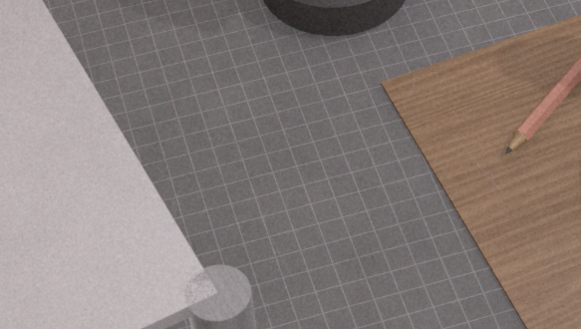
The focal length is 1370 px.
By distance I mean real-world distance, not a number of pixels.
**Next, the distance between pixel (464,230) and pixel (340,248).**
7.6 centimetres

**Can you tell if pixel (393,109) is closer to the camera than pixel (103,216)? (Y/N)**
N

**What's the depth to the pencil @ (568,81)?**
87.2 centimetres

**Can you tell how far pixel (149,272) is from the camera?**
44.2 centimetres

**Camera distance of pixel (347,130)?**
87.3 centimetres

